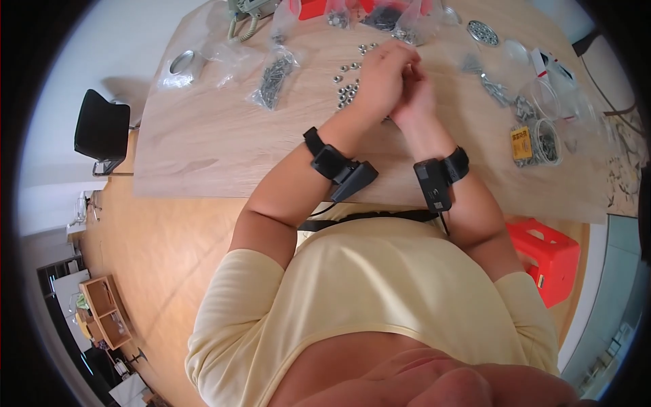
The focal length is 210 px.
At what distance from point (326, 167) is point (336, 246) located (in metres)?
0.10

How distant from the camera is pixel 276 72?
0.33 metres

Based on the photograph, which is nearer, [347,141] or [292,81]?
[347,141]

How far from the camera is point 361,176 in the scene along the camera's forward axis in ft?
0.90

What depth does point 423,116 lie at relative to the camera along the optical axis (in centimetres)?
23.6

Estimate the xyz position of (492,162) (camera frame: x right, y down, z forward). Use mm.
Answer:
(282, -95, 297)

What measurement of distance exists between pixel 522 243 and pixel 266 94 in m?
1.07

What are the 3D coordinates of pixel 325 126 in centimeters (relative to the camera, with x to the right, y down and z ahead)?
(-1.6, -11.0, 24.5)

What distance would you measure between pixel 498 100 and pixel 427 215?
28.5cm

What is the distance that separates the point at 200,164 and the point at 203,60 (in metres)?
0.31

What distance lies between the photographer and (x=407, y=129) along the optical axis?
25.6cm

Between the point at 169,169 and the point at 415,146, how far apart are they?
561mm

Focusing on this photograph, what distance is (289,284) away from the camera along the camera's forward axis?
20.7cm

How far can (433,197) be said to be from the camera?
0.785 ft

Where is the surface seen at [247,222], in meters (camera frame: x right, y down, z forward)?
(-0.125, 0.012, 0.267)

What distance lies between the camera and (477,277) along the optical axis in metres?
0.17

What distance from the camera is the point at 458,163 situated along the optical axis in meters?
0.24

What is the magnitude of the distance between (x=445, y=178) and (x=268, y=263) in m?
0.24

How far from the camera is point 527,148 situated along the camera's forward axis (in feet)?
0.77

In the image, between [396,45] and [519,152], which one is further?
[519,152]
